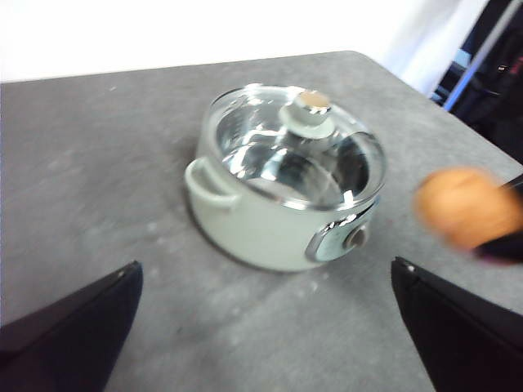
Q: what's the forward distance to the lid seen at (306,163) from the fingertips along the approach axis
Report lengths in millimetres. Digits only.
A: 431
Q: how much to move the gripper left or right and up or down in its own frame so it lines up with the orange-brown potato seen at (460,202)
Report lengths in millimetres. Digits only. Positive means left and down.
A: [-141, 28]
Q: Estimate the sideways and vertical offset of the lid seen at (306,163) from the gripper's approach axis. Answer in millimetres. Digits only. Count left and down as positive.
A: [-59, 79]
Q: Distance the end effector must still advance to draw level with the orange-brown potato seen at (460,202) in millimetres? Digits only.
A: 139
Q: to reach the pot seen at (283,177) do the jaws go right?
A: yes
